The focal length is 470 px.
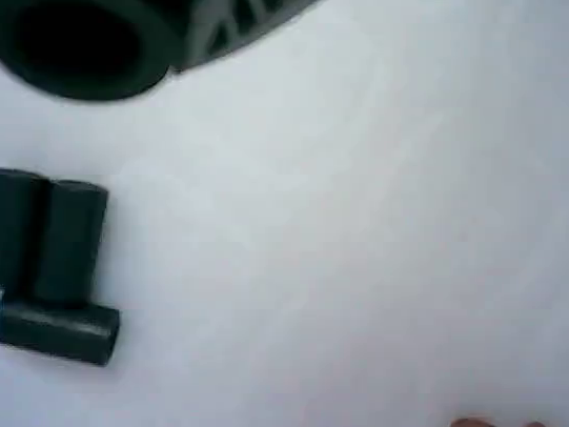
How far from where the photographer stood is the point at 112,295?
0.305 metres

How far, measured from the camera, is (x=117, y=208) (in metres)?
0.316

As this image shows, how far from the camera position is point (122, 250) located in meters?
0.311

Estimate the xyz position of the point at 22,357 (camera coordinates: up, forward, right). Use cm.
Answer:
(-8.5, 29.2, -15.5)

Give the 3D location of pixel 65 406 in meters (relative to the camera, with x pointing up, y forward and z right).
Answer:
(-0.114, 0.290, -0.129)

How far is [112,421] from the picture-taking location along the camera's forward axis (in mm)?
292

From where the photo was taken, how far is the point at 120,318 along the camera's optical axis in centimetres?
30.0

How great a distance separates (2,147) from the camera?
313 millimetres

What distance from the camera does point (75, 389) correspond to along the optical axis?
0.960 ft

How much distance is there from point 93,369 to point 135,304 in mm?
44

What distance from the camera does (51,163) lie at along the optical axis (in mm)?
316

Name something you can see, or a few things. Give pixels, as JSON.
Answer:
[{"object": "black sleeve", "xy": [80, 44]}]
